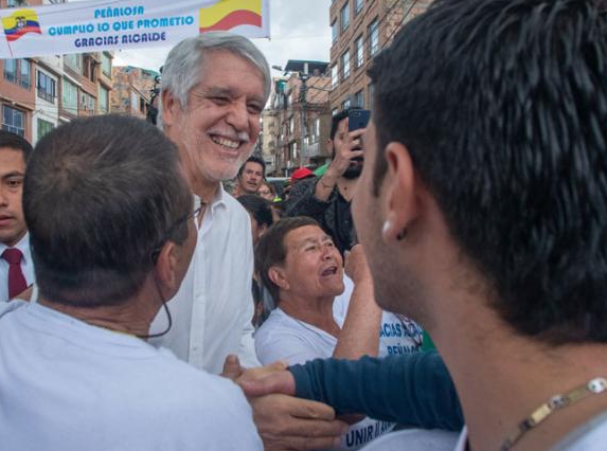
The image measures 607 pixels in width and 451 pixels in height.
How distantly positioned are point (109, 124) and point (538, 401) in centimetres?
99

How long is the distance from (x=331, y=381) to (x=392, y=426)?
0.73 metres

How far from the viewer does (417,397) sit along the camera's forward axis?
1295 millimetres

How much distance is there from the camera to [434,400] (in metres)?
1.26

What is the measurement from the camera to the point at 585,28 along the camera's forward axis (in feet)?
2.38

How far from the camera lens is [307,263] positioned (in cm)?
268

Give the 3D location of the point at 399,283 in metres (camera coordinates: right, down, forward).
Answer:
(0.16, 0.09, 0.92)

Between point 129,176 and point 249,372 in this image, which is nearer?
point 129,176

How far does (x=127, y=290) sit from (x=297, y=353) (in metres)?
1.16

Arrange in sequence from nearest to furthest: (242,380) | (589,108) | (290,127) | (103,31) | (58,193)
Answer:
(589,108) < (58,193) < (242,380) < (103,31) < (290,127)

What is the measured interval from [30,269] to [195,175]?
840 millimetres

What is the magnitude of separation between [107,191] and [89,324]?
0.28 m

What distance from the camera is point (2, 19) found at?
22.6 ft

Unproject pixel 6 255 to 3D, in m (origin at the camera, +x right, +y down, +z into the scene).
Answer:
(-1.24, 0.12, 2.37)

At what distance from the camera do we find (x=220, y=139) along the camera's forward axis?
2.25 metres

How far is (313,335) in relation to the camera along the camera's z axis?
8.16 ft

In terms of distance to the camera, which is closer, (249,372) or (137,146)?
(137,146)

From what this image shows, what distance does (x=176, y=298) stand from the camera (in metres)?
2.00

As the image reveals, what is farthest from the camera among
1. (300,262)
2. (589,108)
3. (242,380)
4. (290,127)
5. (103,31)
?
(290,127)

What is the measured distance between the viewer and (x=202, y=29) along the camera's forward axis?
6.80 m

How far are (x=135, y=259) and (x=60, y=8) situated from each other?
22.8ft

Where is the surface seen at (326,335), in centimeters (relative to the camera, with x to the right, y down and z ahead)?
(10, 49, 255)

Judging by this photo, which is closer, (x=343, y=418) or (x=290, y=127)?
(x=343, y=418)
